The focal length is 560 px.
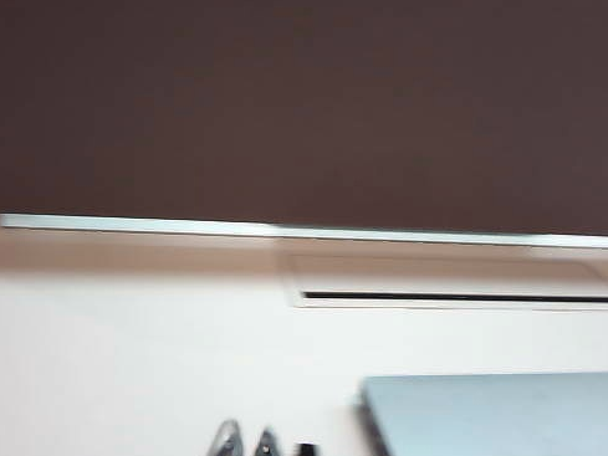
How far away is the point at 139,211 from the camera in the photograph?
24.47 inches

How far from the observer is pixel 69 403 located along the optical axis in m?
0.386

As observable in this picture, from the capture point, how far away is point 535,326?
0.553m

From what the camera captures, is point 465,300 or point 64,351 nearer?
point 64,351

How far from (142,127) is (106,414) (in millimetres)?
301

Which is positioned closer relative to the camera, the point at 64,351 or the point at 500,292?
the point at 64,351

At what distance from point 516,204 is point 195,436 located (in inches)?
19.27

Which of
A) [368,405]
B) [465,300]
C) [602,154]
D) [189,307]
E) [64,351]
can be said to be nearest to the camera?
[368,405]

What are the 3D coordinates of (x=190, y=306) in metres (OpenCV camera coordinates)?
(-0.103, 0.071, 0.514)

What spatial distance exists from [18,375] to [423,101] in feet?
1.504

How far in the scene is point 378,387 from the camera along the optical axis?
0.406 m

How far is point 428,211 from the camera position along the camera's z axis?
2.229 feet

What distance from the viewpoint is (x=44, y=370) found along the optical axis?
1.354 feet

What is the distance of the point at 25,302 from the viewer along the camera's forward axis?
490 millimetres

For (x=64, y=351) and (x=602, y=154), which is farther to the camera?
(x=602, y=154)

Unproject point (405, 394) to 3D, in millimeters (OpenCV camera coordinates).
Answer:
(73, 119, 402)

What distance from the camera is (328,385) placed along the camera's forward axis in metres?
0.435

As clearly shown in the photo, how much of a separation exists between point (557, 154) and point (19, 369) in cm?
59.5

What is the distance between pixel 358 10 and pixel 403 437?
39.5 centimetres

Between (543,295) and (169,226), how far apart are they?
420 millimetres

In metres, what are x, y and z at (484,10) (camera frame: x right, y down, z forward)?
(0.181, -0.219, 0.570)

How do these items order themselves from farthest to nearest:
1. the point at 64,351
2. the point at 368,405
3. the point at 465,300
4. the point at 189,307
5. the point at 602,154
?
the point at 602,154
the point at 465,300
the point at 189,307
the point at 64,351
the point at 368,405

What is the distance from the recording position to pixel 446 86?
603 millimetres
